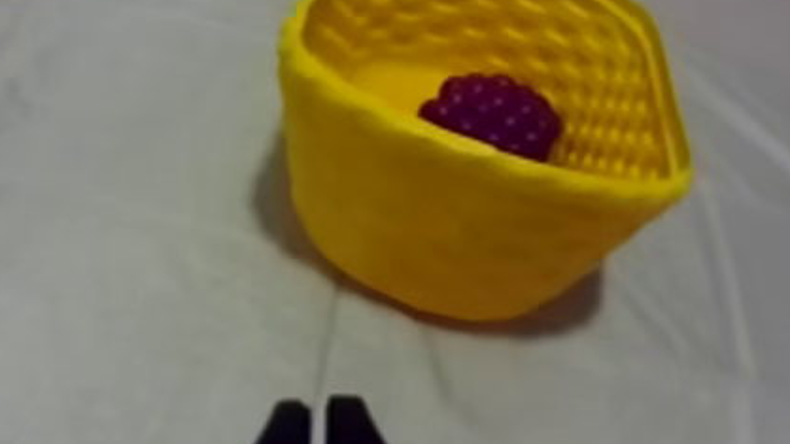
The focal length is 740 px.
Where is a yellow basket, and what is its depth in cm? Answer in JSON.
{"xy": [448, 246], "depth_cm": 28.8}
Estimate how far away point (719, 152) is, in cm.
49.1
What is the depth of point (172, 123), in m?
0.380
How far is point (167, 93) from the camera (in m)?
0.396
